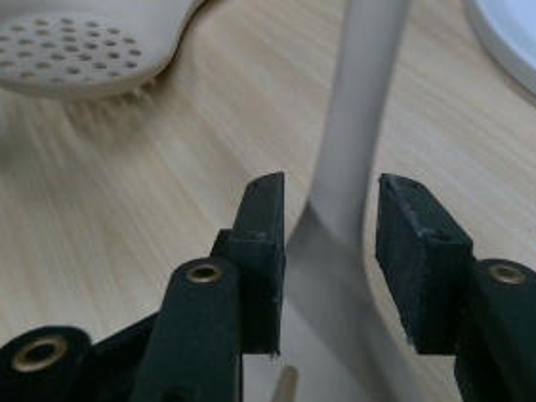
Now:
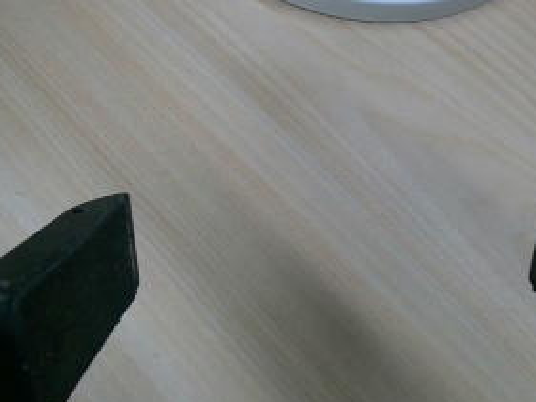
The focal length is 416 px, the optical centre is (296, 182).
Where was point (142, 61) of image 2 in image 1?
[472, 219]
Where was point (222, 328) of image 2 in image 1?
out of view
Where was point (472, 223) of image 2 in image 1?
out of view
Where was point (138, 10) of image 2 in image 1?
[456, 158]
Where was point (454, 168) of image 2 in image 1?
out of view
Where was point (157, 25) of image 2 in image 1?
[482, 176]
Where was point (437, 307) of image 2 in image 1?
out of view
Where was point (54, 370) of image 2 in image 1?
on the gripper
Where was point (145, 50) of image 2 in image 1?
[474, 205]
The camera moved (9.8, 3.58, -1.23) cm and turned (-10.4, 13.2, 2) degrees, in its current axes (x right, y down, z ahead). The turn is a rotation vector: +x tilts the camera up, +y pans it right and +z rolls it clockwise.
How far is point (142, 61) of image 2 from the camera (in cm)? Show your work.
Same point in image 1: (472, 219)
Lens distortion: small
Without the rotation = (472, 219) rotated by (10.4, -13.2, -2) degrees = (367, 139)
Disparity in x = 367 - 142 = 225 px
Pixels from centre = 367 - 296 = 71 px
Depth = (focal length * move right - pixels from centre * move ahead) / disparity = (416 * 9.8 - 71 * (-1.23)) / 225 = (4076.8 - (-87.33)) / 225 = 4164.13 / 225 = 18.5 cm
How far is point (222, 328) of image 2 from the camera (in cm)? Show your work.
Same point in image 1: out of view, so can't triangulate
Depth by eye ~ 15.2 cm
